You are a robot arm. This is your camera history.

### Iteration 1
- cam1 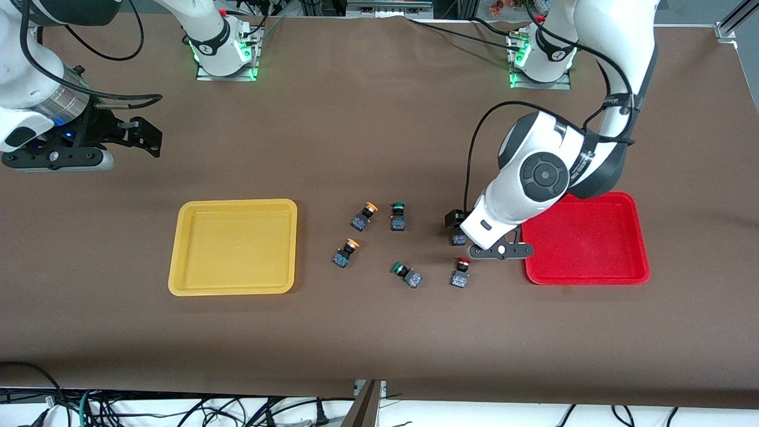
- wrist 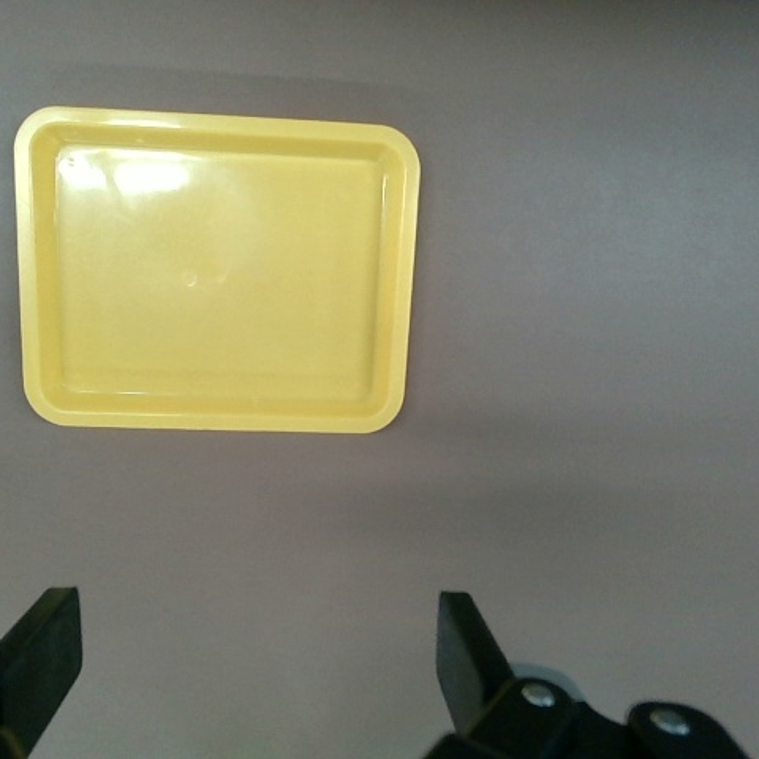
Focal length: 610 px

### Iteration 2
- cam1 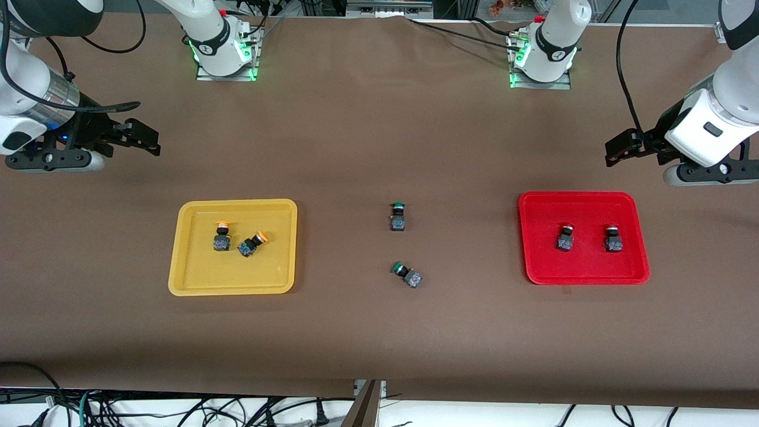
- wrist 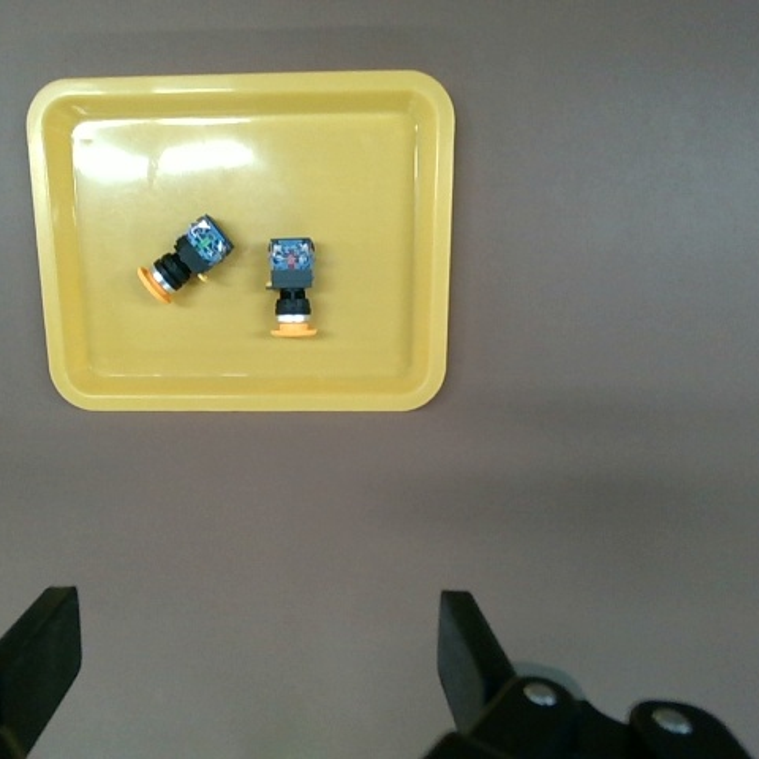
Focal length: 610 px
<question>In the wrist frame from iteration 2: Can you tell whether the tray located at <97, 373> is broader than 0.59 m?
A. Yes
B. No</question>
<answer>B. No</answer>
